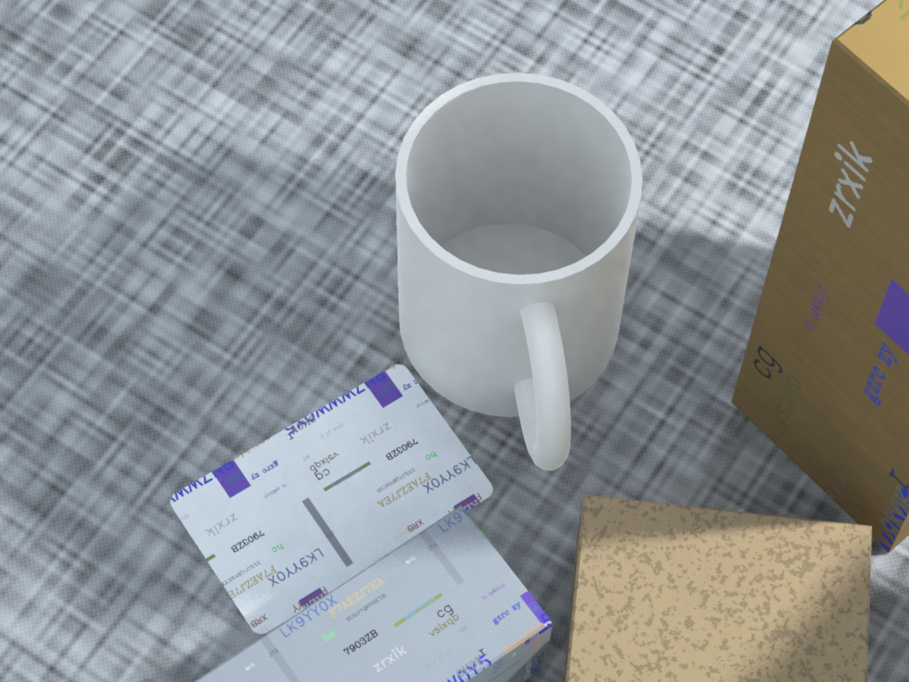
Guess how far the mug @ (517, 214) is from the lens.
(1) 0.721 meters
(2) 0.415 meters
(1)
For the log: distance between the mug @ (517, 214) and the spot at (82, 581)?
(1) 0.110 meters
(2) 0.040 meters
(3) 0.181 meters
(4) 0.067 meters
(3)
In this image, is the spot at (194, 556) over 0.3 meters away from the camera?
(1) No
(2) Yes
(2)
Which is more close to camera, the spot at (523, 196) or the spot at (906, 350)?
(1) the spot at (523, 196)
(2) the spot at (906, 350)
(2)
